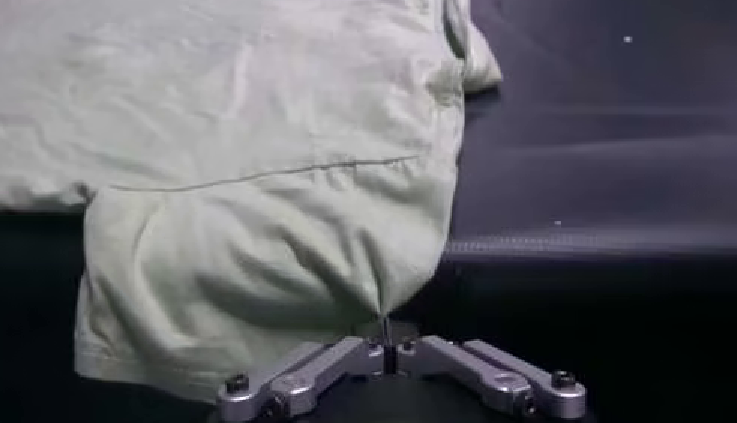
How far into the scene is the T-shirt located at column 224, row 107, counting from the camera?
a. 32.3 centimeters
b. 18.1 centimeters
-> a.
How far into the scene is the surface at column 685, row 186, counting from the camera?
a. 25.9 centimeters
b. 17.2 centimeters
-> a.
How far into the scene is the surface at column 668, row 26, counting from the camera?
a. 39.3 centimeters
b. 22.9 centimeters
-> a.
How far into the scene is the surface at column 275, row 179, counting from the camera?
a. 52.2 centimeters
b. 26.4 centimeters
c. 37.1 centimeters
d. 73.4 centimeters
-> b.
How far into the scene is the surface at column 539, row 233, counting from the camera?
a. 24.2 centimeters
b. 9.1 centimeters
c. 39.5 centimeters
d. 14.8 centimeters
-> a.
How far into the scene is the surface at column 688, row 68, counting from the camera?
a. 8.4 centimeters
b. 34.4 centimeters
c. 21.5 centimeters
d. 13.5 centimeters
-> b.
